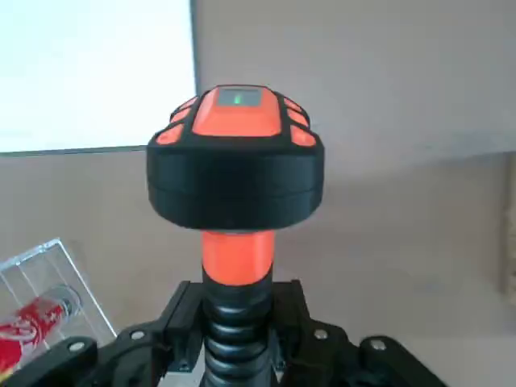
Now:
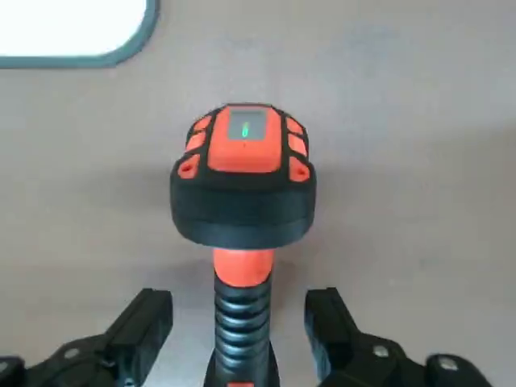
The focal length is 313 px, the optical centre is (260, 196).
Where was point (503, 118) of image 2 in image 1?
[388, 164]
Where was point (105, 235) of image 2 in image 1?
[175, 233]
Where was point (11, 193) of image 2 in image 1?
[128, 212]
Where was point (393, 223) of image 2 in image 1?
[332, 223]
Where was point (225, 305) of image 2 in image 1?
moved
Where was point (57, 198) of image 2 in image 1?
[151, 214]
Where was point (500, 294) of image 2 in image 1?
[398, 263]
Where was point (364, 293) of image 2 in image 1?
[318, 264]
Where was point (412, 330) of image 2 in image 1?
[348, 286]
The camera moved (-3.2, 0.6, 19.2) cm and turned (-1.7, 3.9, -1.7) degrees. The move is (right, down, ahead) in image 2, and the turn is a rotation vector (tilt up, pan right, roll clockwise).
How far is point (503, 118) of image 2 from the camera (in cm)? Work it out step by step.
Match in image 1: (388, 164)
Lens distortion: small
With the camera's turn undone = (388, 164) rotated by (1.7, -3.9, 1.7) degrees = (365, 159)
Parallax in x = 365 − 503 = -138 px
Pixels from centre = 365 − 260 = 105 px
Depth = (focal length × move right − pixels from centre × move ahead) / parallax = (313 × (-3.2) − 105 × 19.2) / (-138) = (-1001.6 − 2016) / (-138) = -3017.6 / (-138) = 21.9 cm
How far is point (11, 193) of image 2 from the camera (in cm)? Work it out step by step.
Match in image 1: (128, 212)
Lens distortion: small
With the camera's turn undone = (128, 212) rotated by (1.7, -3.9, 1.7) degrees = (102, 199)
Parallax in x = 102 − 11 = 91 px
Pixels from centre = 102 − 260 = -158 px
Depth = (focal length × move right − pixels from centre × move ahead) / parallax = (313 × (-3.2) − (-158) × 19.2) / 91 = (-1001.6 − (-3033.6)) / 91 = 2032 / 91 = 22.3 cm
